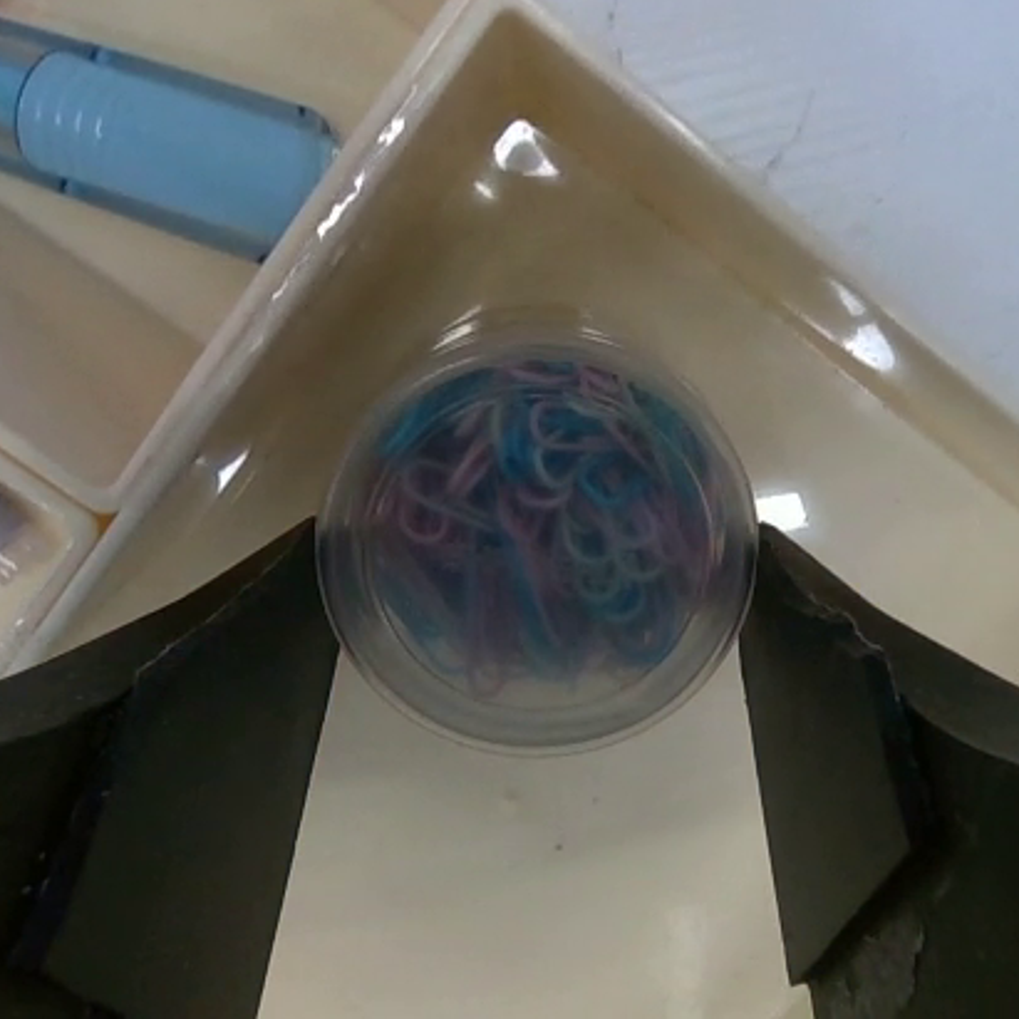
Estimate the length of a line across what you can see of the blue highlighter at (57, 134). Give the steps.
Actual size ~ 2.4 cm
Opposite edges: (42, 185), (86, 43)
Size in pixels = sqrt((86 - 42)**2 + (185 - 43)**2) = 149 px
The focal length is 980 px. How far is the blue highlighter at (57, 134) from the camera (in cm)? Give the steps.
Depth = focal length * actual size / size in pixels = 980 * 2.4 / 149 = 15.8 cm
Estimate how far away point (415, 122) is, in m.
0.104
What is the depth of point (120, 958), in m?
0.077
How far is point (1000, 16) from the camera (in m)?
0.174
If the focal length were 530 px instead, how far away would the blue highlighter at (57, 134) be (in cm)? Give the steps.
Depth = focal length * actual size / size in pixels = 530 * 2.4 / 149 = 8.5 cm
